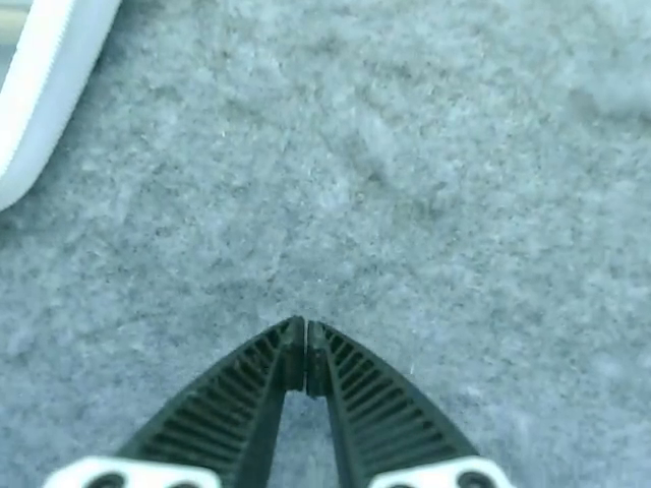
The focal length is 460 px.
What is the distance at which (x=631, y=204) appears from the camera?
5.49 inches

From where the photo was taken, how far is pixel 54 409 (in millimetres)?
134

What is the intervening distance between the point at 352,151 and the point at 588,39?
8.5 centimetres

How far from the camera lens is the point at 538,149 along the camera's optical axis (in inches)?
5.62

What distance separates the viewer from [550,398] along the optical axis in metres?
0.131

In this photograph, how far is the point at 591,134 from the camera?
0.470ft

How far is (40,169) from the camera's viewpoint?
0.463 feet

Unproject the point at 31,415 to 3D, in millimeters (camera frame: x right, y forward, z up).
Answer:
(-90, 134, -50)

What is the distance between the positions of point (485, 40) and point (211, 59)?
0.089 m

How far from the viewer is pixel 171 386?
13.4 centimetres

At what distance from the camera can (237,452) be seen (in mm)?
82

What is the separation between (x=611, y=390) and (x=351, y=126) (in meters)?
0.109

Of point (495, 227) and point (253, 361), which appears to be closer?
point (253, 361)

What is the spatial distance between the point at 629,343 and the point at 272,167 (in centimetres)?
11.8

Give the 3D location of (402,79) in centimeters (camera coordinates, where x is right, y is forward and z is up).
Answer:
(2.1, 14.7, 5.3)

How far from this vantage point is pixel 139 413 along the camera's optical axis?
13.3cm

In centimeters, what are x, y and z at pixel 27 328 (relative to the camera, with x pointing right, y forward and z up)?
(-9.3, 13.8, -2.5)

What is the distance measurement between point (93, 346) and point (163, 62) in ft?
0.302

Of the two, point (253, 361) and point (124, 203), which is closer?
point (253, 361)

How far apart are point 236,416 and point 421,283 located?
0.224 ft

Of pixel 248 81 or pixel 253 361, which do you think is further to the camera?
pixel 248 81
